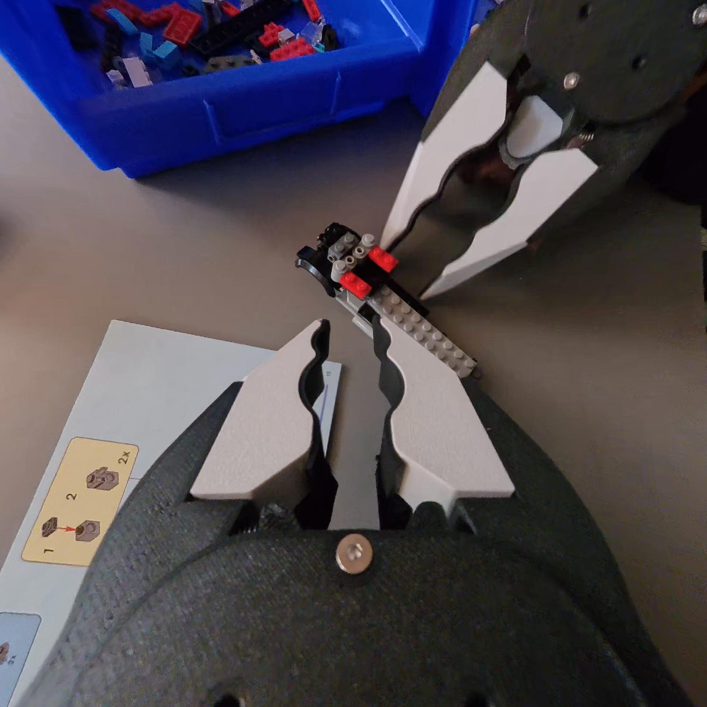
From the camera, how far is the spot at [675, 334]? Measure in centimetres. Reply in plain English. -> The distance from the camera to the spot at [675, 334] is 22.7 centimetres.
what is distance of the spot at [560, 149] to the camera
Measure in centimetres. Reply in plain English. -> Measured from the camera, the spot at [560, 149] is 14.8 centimetres away.
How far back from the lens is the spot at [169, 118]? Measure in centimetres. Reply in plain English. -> In camera coordinates, the spot at [169, 118] has a depth of 14.9 centimetres.
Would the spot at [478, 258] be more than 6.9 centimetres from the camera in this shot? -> Yes.
